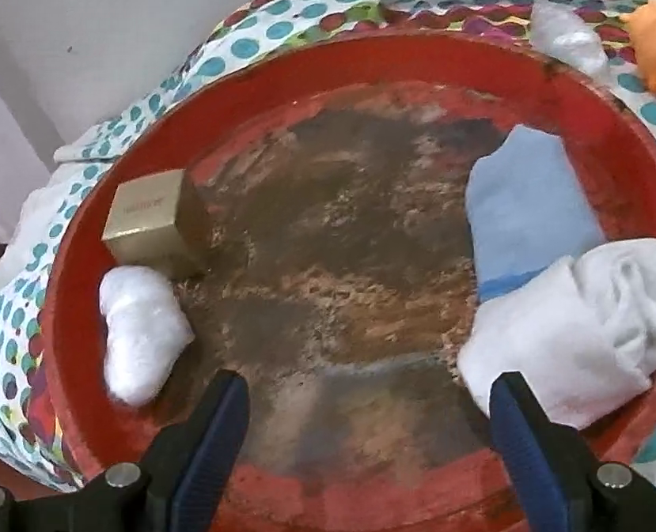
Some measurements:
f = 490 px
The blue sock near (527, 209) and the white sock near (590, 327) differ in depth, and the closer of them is the white sock.
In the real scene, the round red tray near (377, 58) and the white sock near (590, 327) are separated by 25.6 centimeters, point to point.
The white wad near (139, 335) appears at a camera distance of 20.4 centimeters.
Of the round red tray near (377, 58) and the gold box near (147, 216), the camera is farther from the round red tray.
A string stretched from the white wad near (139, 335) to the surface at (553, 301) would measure 16.8 centimeters.
